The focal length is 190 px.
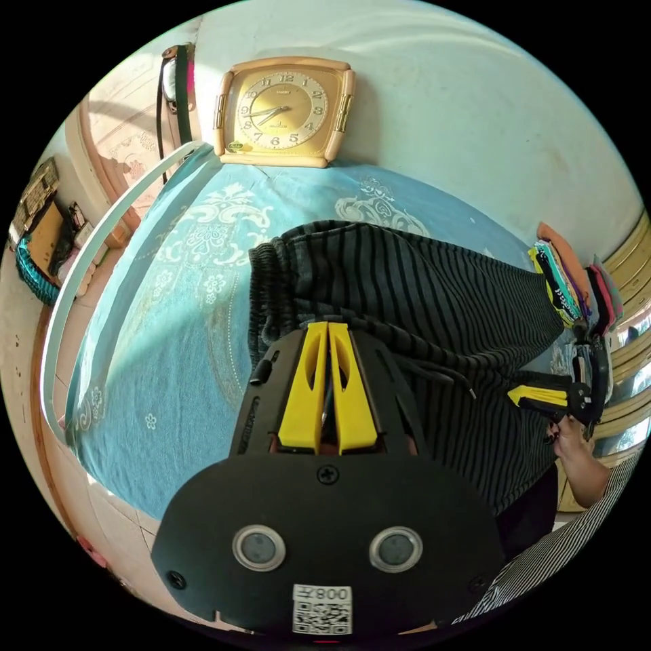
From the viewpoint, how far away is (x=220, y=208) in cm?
36.3

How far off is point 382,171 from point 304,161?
0.954 ft

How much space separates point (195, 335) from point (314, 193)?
0.437 meters

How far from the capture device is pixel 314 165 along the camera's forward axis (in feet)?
1.520

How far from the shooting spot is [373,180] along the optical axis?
0.500 metres

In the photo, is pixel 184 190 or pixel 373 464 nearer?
pixel 373 464

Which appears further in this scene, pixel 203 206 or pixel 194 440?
pixel 203 206

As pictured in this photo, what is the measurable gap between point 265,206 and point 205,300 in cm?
26.7

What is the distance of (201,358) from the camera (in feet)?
0.829

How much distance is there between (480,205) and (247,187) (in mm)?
955

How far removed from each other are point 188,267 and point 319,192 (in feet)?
1.206

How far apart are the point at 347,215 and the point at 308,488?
0.495m

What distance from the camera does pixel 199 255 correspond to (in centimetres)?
31.2

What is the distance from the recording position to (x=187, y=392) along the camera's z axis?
230 mm

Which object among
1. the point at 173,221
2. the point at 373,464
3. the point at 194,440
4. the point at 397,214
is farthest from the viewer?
the point at 397,214

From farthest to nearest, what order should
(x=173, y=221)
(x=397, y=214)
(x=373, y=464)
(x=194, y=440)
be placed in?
(x=397, y=214) > (x=173, y=221) > (x=194, y=440) > (x=373, y=464)

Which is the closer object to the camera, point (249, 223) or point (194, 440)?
point (194, 440)

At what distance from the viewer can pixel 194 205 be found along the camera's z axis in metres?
0.358

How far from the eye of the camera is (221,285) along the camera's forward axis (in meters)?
0.300

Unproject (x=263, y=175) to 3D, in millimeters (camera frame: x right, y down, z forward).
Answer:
(-192, -455, 430)

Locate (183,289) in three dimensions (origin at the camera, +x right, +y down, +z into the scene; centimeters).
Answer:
(-26.5, -7.6, 28.4)

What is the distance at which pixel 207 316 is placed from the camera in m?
0.277

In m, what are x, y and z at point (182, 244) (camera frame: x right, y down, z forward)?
(-0.316, -0.186, 0.314)
